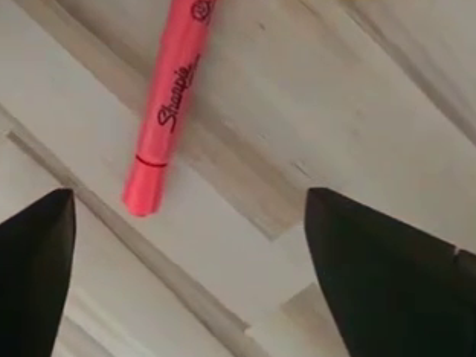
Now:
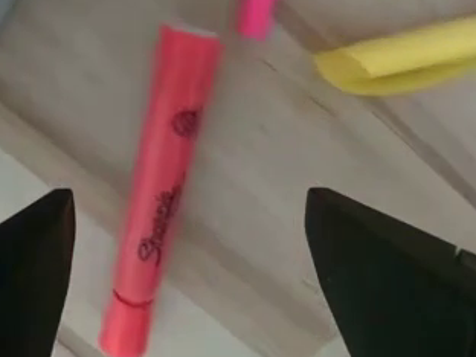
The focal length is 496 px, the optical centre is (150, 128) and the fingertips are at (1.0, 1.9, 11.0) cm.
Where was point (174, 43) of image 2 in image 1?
out of view
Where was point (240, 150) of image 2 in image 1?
[244, 44]
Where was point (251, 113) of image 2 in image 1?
[253, 12]
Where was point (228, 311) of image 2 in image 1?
[226, 183]
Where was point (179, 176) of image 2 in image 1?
[194, 55]
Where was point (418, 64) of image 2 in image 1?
out of view
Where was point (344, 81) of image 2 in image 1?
out of view
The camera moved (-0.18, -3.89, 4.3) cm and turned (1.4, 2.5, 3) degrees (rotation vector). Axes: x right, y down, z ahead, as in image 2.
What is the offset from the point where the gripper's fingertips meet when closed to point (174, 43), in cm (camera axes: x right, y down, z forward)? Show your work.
Same point in image 1: out of view, so can't triangulate
Depth ≈ 13.9 cm
Right of the camera = (x − centre x) × depth / focal length = (174 − 150) × 13.9 / 496 = 0.7 cm
Down from the camera = (y − centre y) × depth / focal length = (43 − 128) × 13.9 / 496 = -2.4 cm
From the fingertips = (right, down, depth) − fingertips = (0.7, -2.4, 13.9) − (1.0, 1.9, 11.0) = (-0.3, -4.3, 2.9) cm
Would closing now pinch that exact spot? no
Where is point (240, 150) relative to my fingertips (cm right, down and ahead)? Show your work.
Same point in image 1: (244, 44)
Lens distortion: small
Corrected for the turn = (244, 44) rotated by (-1.4, -2.5, -3) degrees = (217, 53)
Disparity in y = 53 − 150 = -97 px
Pixels from centre = 53 − 128 = -75 px
Depth = (focal length × move down − pixels from centre × move ahead) / disparity = (496 × (-3.89) − (-75) × 4.3) / (-97) = (-1929.44 − (-322.5)) / (-97) = -1606.94 / (-97) = 16.6 cm
Right of the camera = (x − centre x) × depth / focal length = (240 − 150) × 16.6 / 496 = 3.0 cm
Down from the camera = (y − centre y) × depth / focal length = (150 − 128) × 16.6 / 496 = 0.7 cm
From the fingertips = (right, down, depth) − fingertips = (3.0, 0.7, 16.6) − (1.0, 1.9, 11.0) = (2.0, -1.2, 5.6) cm
Would closing now pinch that exact spot? no
